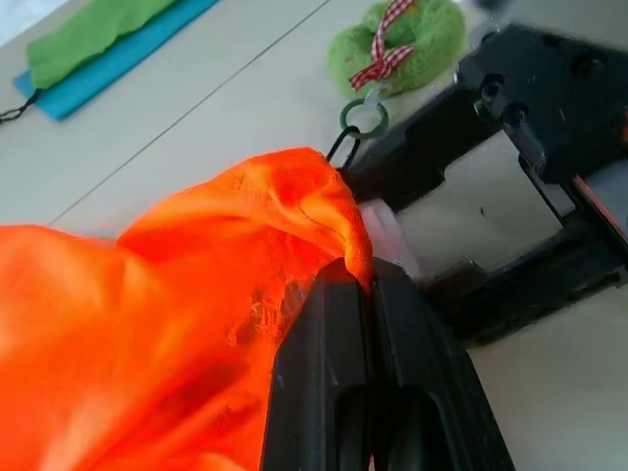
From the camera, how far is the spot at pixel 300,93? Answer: Around 0.233 metres.
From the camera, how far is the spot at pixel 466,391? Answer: Around 0.061 metres.
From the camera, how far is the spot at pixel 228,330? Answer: Around 0.132 metres.
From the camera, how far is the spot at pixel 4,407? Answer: Around 0.158 metres.
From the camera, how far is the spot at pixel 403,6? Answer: Around 0.206 metres.
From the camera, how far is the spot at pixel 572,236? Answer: Around 0.089 metres.
